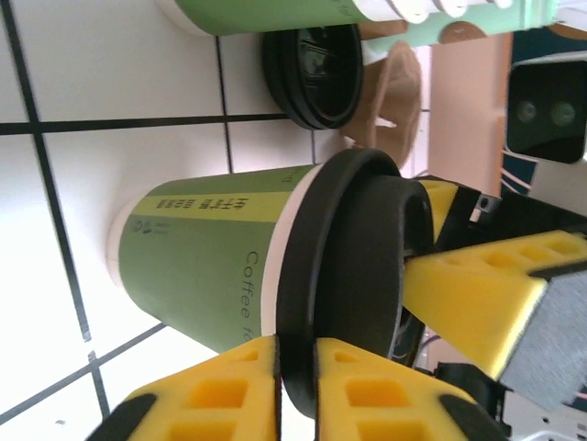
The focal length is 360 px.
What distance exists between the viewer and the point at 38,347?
13.7cm

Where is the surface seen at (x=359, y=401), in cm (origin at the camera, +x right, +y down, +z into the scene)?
(1.3, 3.6, 7.2)

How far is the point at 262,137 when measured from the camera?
23.9 cm

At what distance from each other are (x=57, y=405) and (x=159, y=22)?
171mm

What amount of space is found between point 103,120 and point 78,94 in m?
0.013

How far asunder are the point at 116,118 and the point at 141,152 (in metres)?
0.018

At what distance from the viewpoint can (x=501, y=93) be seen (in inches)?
23.51

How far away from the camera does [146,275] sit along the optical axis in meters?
0.137

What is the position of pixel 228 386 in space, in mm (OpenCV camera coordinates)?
(-12, 32, 72)

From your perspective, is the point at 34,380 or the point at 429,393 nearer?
the point at 429,393

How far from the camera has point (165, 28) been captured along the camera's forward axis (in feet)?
0.559

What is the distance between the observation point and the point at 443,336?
11.8 cm

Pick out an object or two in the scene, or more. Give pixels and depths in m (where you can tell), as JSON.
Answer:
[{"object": "dark green paper cup", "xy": [206, 266]}, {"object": "spare black lid", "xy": [316, 69], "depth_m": 0.254}]

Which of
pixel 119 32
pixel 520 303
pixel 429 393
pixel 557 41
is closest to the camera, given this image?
pixel 429 393

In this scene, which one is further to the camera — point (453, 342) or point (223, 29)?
point (223, 29)

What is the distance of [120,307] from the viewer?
16.5cm

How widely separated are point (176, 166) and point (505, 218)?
0.166 metres

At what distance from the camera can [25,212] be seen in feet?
0.424
